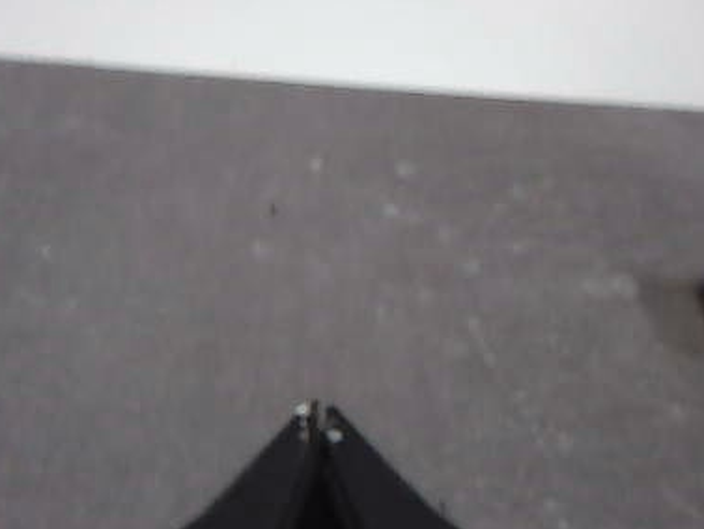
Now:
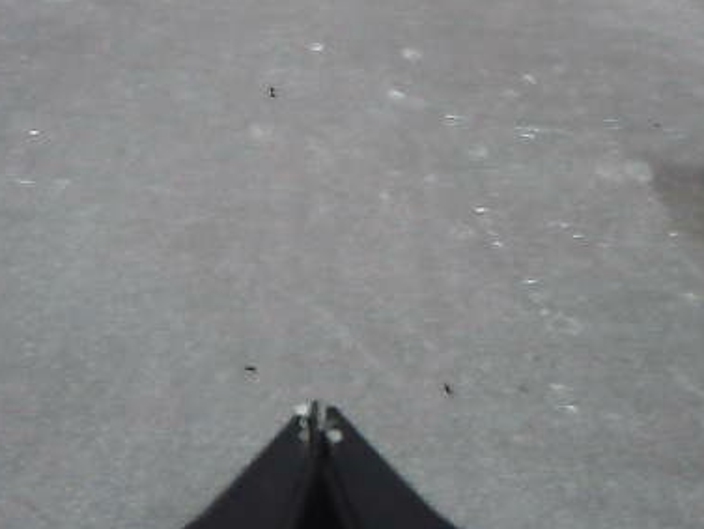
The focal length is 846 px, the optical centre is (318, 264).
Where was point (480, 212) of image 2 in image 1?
[472, 326]
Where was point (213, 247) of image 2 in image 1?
[216, 364]
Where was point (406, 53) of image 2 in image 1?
[400, 170]
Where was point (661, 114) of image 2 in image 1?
[645, 229]
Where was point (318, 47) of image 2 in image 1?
[317, 166]
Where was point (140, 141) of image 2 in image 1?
[147, 259]
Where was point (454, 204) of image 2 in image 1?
[447, 319]
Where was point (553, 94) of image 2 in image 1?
[541, 209]
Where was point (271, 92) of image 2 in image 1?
[273, 210]
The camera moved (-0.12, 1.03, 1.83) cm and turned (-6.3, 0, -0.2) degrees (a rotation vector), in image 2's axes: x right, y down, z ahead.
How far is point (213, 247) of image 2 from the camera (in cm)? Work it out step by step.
Same point in image 1: (216, 364)
Lens distortion: small
With the camera's turn undone = (216, 364) rotated by (6.3, 0, 0.2) degrees = (217, 270)
Parallax in y = 270 - 247 = 23 px
Pixels from centre = 270 - 264 = 6 px
Depth = (focal length * move down - pixels from centre * move ahead) / parallax = (846 * 1.03 - 6 * 1.83) / 23 = (871.38 - 10.98) / 23 = 860.4 / 23 = 37.4 cm
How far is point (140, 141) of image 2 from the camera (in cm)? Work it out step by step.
Same point in image 1: (147, 259)
Lens distortion: small
With the camera's turn undone = (147, 259) rotated by (6.3, 0, 0.2) degrees = (146, 165)
Parallax in y = 165 - 141 = 24 px
Pixels from centre = 165 - 264 = -99 px
Depth = (focal length * move down - pixels from centre * move ahead) / parallax = (846 * 1.03 - (-99) * 1.83) / 24 = (871.38 - (-181.17)) / 24 = 1052.55 / 24 = 43.9 cm
